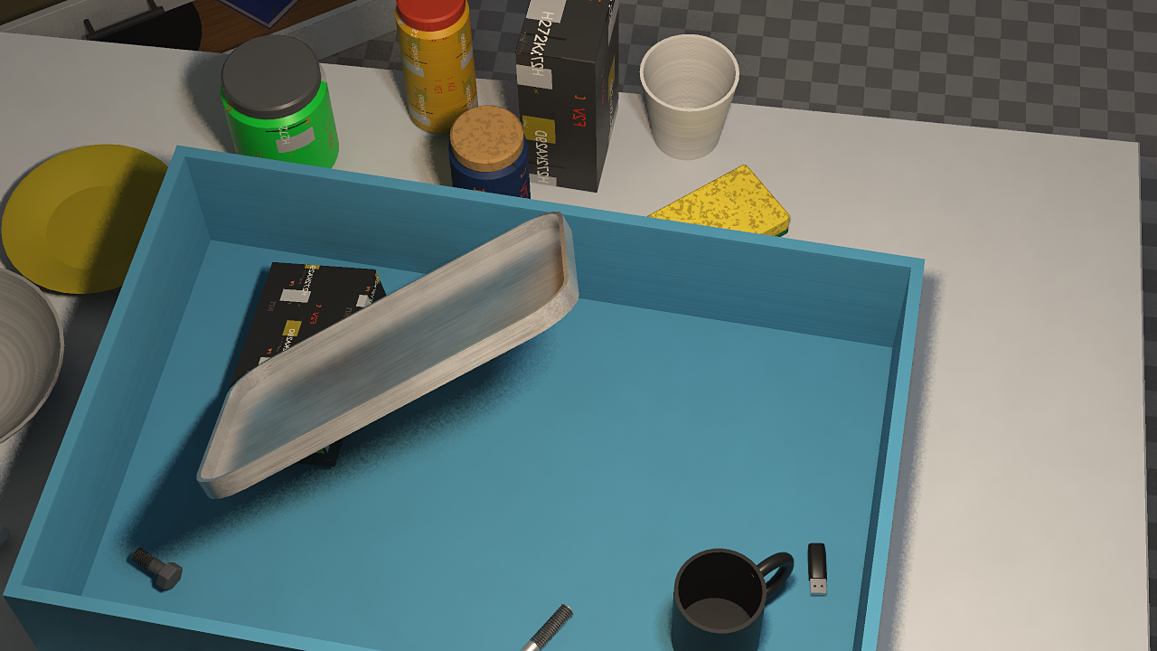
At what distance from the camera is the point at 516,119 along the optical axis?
5.114 ft

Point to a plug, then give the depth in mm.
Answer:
(817, 569), 1468 mm

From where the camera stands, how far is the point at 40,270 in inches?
63.84

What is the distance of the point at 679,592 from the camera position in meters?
1.405

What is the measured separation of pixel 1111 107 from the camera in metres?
2.778

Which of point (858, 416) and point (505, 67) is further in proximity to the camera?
point (505, 67)

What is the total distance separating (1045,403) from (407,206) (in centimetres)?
53.5

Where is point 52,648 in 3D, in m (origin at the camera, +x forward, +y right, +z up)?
(1.422, -0.386, -0.237)

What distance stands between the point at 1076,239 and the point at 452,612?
24.30 inches

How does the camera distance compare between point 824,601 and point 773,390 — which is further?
point 773,390

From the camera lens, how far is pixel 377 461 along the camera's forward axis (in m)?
1.533

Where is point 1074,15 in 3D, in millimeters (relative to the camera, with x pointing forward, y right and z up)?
(2871, 734, 459)

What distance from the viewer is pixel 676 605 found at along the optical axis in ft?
4.511

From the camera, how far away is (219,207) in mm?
1604

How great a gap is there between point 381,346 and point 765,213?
37.5 centimetres

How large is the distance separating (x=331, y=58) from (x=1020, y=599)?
1664 mm

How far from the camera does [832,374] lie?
156.8 centimetres

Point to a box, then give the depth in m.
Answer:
(568, 89), 1.560 m

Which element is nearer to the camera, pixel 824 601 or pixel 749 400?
pixel 824 601
